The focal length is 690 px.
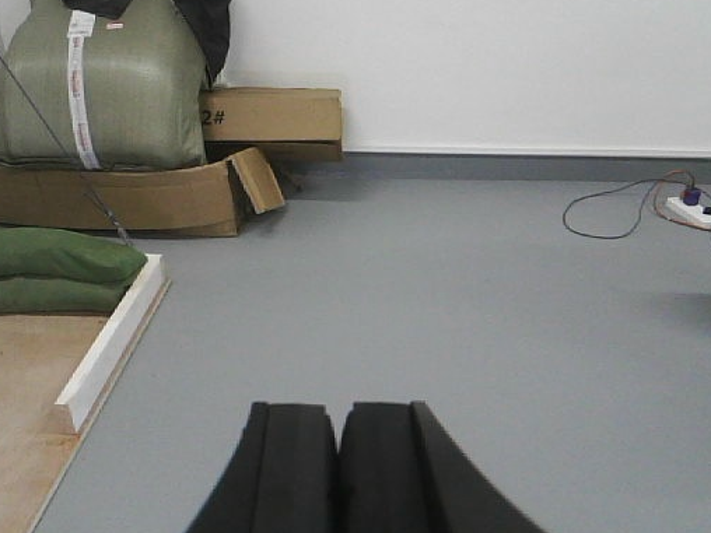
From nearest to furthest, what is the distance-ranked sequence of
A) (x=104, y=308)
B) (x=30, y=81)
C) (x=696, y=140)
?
(x=104, y=308), (x=30, y=81), (x=696, y=140)

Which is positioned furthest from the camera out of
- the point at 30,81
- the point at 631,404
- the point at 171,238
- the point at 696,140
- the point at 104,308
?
the point at 696,140

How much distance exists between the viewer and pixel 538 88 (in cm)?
254.8

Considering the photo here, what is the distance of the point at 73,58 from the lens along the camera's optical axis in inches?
80.89

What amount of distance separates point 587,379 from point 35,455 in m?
1.200

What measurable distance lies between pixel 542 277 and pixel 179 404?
1.106m

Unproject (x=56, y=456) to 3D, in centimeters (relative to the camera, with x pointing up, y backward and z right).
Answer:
(-37.4, -135.5, -58.5)

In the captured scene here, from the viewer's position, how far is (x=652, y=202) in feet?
8.317

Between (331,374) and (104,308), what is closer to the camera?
(331,374)

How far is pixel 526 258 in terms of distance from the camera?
7.097 feet

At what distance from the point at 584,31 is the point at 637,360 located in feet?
4.205

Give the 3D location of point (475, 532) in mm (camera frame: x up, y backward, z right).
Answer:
(-36, -95, 16)

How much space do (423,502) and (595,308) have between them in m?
1.910

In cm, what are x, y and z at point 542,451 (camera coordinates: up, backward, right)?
(-37.3, -141.3, 37.6)

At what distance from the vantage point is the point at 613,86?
2530 mm

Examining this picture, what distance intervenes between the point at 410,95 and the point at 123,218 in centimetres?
112.6

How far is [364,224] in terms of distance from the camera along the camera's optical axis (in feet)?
7.769

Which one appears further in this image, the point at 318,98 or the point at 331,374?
the point at 318,98

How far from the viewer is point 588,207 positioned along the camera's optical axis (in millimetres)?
2492

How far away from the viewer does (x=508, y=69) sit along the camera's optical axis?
252.0 cm

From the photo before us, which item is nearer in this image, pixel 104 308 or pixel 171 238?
pixel 104 308

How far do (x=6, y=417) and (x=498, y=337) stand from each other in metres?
1.151

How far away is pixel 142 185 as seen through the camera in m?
2.125
